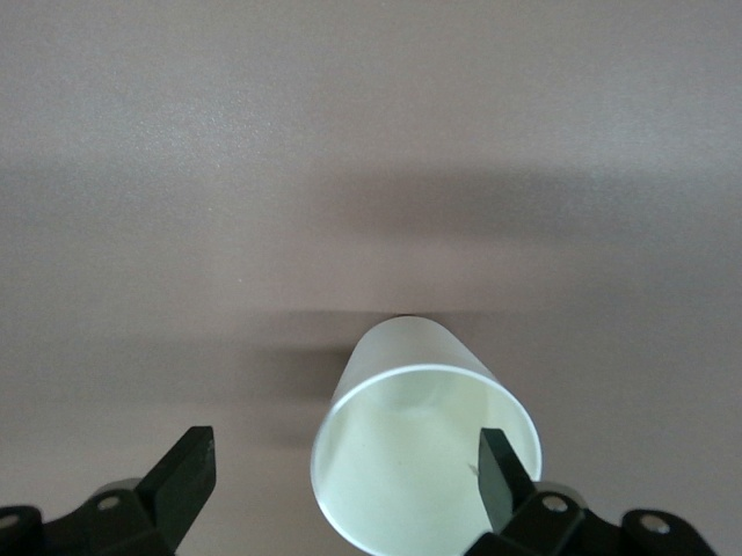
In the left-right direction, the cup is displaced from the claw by 0.02 m to the right.
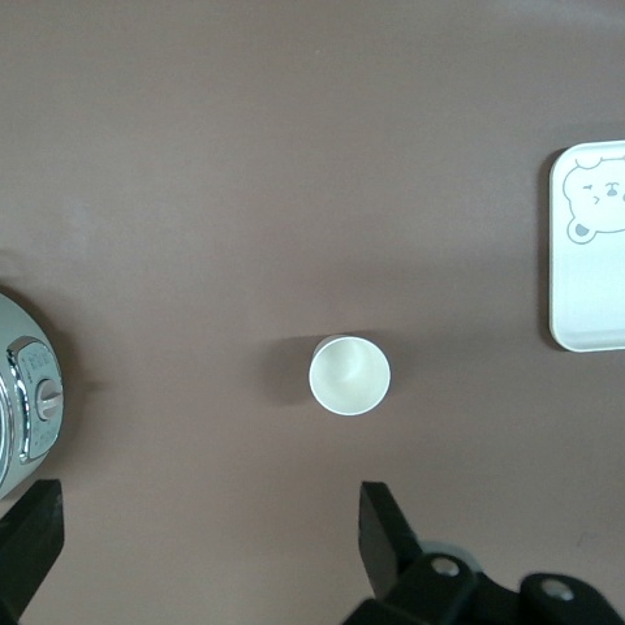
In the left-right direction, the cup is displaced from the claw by 0.13 m to the right.
